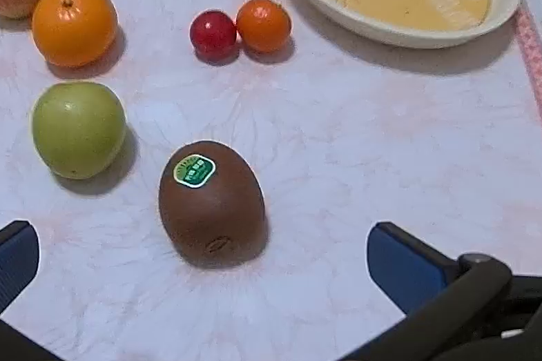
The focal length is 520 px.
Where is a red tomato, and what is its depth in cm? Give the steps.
Location: (213, 36)
Edge pixels: (190, 41), (237, 32)
Span in the image = √((237 - 190)² + (41 - 32)²) = 48 px
True span ≈ 3.1 cm
Depth = focal length × true span / span in the image = 520 × 3.1 / 48 = 33.6 cm
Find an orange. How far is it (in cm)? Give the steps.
Location: (74, 25)
Edge pixels: (32, 37), (116, 13)
Span in the image = √((116 - 32)² + (37 - 13)²) = 87 px
True span ≈ 5.8 cm
Depth = focal length × true span / span in the image = 520 × 5.8 / 87 = 34.7 cm
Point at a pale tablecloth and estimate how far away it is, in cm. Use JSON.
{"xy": [366, 129], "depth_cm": 30.8}
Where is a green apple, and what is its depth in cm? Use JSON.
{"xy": [78, 130], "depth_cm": 26.9}
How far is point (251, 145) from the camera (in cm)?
30.6
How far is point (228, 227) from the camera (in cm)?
24.3
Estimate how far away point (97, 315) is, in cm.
24.9
